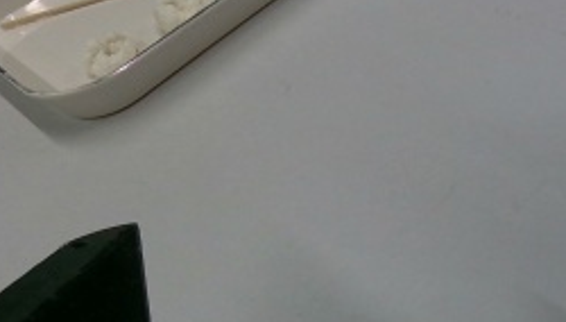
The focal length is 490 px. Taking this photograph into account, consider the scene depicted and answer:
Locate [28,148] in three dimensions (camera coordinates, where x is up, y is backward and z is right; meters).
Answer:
(0.004, -0.206, -0.099)

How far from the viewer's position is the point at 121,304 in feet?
0.273

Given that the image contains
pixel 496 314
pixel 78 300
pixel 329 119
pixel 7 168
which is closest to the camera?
pixel 78 300

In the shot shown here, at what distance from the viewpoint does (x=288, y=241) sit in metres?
0.140

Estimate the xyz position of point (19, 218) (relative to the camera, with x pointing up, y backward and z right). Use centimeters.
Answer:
(-2.0, -17.8, -9.0)

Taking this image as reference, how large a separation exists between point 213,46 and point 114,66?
0.136 ft

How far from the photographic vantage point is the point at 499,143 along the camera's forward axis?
143 mm

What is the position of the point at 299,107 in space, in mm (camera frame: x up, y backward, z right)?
(19, -179, 7)

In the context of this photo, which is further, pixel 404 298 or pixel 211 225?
pixel 211 225

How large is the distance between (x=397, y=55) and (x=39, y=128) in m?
0.146

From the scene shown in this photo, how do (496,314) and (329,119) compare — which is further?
(329,119)

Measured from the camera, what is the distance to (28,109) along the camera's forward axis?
0.741 feet

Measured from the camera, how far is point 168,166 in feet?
0.577

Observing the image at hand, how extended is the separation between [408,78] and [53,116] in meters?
0.146

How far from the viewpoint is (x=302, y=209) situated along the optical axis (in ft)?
0.480

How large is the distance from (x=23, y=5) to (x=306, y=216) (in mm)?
235

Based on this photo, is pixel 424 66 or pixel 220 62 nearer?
pixel 424 66

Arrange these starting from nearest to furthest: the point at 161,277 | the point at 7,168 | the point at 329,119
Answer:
the point at 161,277 → the point at 329,119 → the point at 7,168

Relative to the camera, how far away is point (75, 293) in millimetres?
72

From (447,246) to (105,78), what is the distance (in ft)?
0.445

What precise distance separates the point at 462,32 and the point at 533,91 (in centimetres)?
4.2

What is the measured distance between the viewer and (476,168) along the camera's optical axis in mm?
139

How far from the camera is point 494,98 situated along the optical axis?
0.156 m
